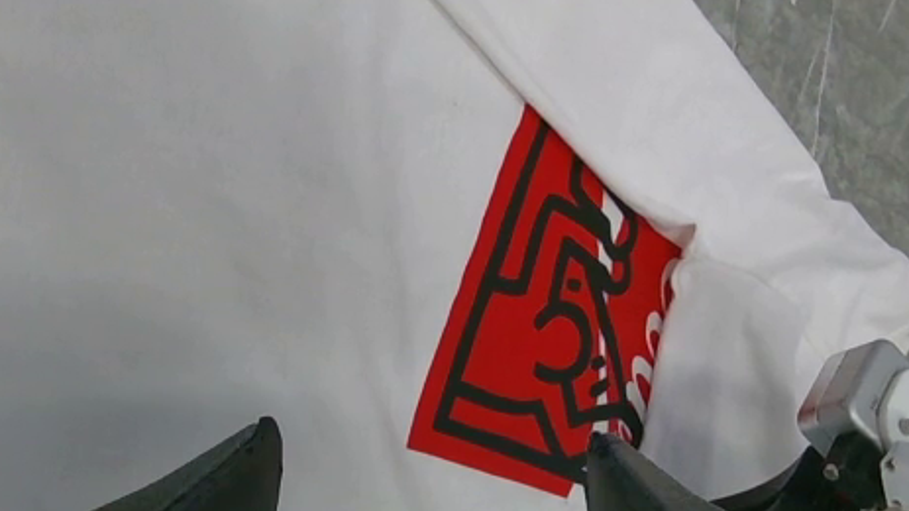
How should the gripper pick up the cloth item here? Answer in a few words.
Pinch gently, then lift slowly.
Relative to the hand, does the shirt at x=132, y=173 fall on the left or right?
Left
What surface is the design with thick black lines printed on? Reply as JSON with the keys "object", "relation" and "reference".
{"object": "design with thick black lines", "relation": "on", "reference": "white fabric"}
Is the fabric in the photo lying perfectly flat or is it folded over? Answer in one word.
Folded
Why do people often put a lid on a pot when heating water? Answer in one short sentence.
A lid keeps the heat in so the water boils faster.
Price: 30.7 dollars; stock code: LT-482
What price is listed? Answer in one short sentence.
The listed price is 30.7 dollars.
